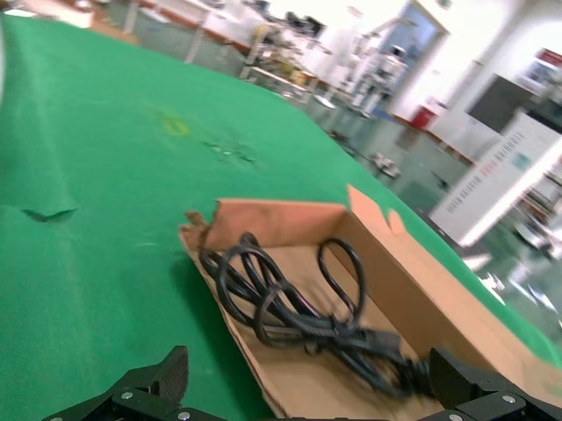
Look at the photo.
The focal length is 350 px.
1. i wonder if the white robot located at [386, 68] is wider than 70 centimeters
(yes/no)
no
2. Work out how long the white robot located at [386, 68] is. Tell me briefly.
115.0 centimeters.
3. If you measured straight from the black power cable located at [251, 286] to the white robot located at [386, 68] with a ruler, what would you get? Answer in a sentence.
My estimate is 575.9 centimeters.
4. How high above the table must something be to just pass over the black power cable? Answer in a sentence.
It reaches 5.4 centimeters.
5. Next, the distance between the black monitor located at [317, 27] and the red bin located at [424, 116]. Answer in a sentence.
I'd say 327.5 centimeters.
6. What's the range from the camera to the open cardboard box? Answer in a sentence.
The depth is 34.2 centimeters.
